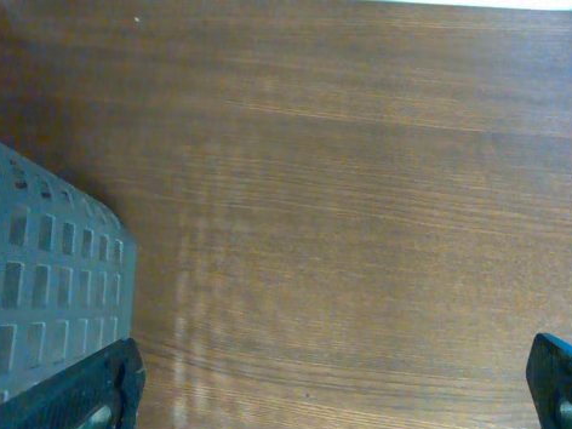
Input: What lateral offset separates the grey slotted basket seen at (41, 244) from the gripper's fingertips? Round it. Tell me briefly.
Output: Looks like 20 cm to the left.
